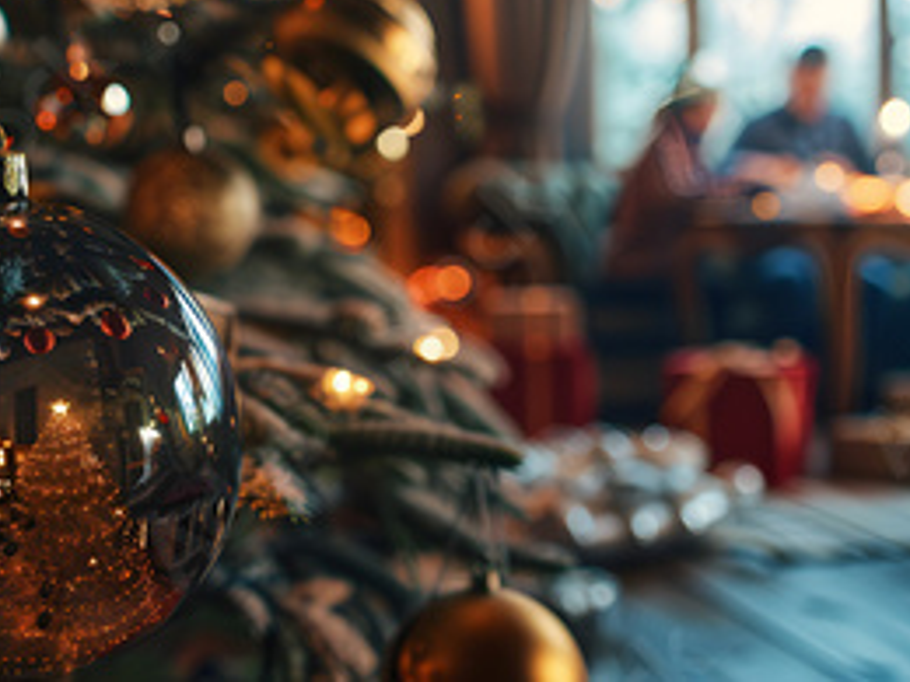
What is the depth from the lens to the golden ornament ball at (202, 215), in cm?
101.4
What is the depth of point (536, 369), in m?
3.037
